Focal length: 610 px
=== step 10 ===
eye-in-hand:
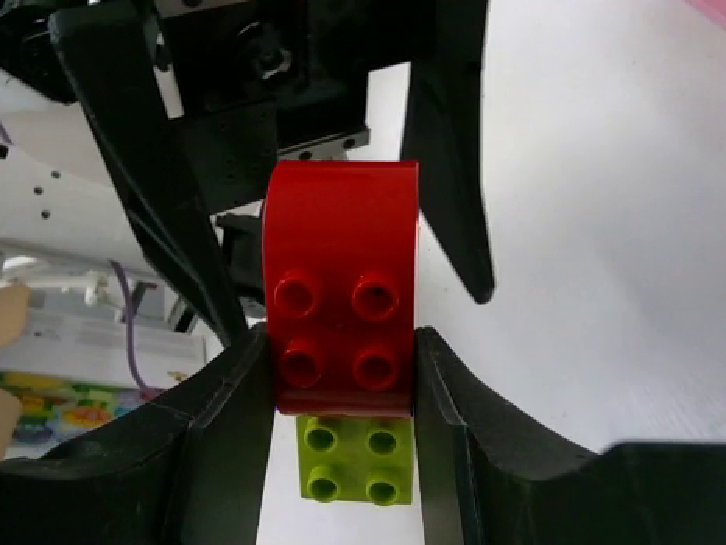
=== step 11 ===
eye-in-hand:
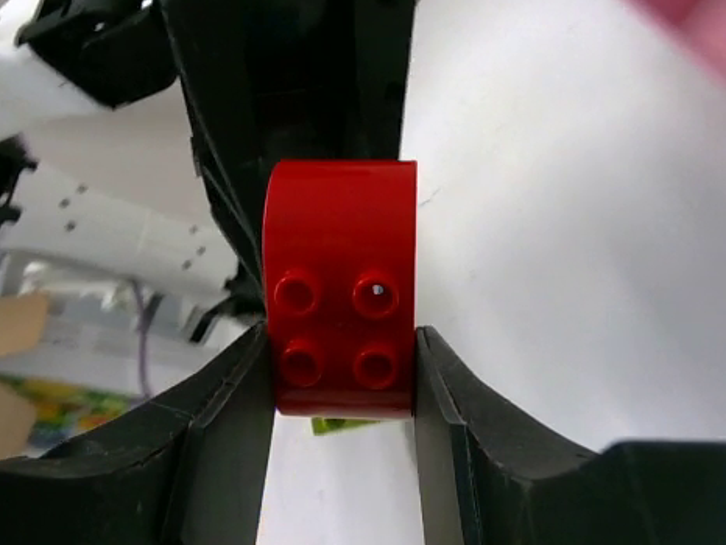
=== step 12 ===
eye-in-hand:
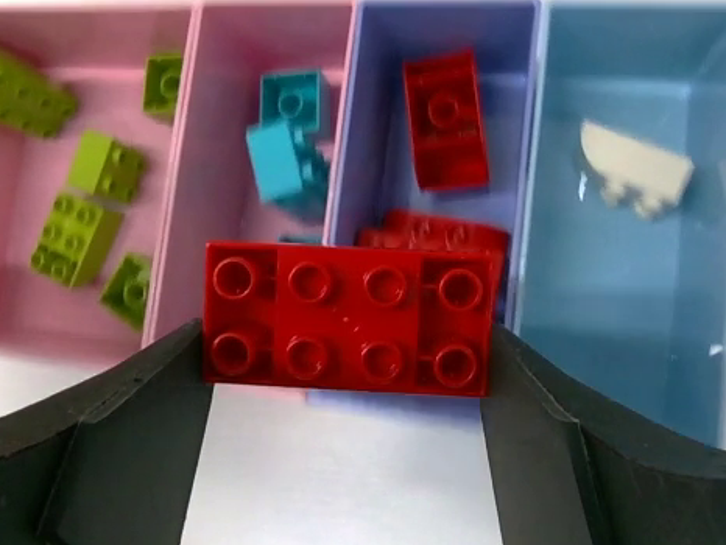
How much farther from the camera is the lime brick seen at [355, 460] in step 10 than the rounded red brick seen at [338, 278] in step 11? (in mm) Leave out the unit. 34
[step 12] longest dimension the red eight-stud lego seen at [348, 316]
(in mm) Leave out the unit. 63
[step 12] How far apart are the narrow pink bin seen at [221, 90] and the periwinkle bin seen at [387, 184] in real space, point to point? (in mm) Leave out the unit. 92
